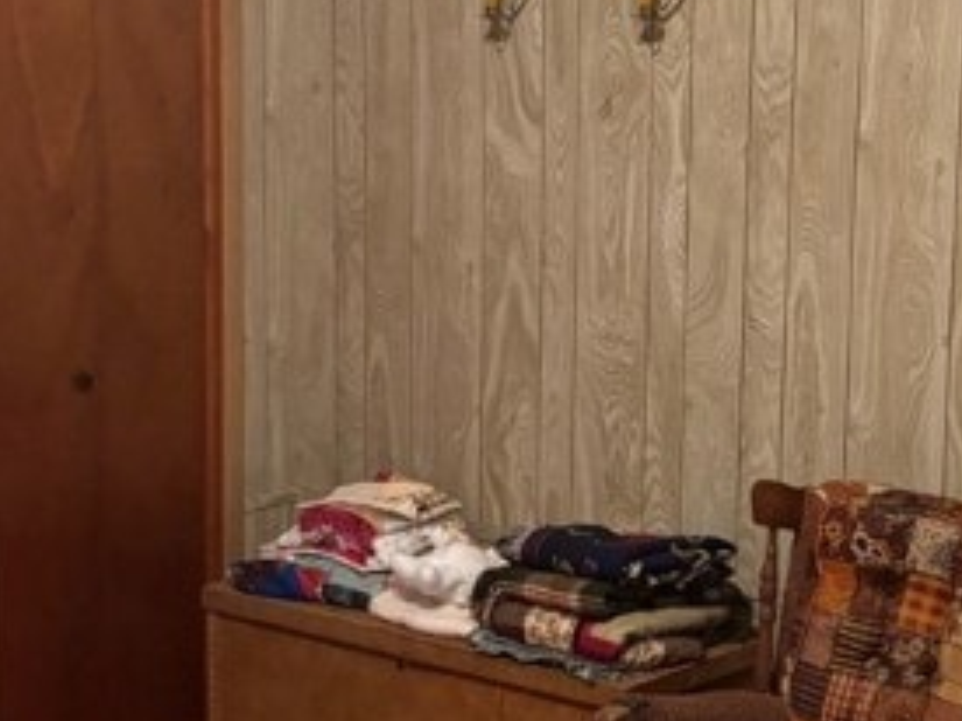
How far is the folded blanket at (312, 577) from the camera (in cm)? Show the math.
Endpoints: (232, 569), (375, 588)
Actual size ~ 30.7 cm
Size in the image = sqrt((375 - 232)**2 + (588 - 569)**2) = 144 px
Focal length ~ 2140 px
Distance from the camera = focal length * actual size / size in the image = 2140 * 30.7 / 144 = 456.2 cm
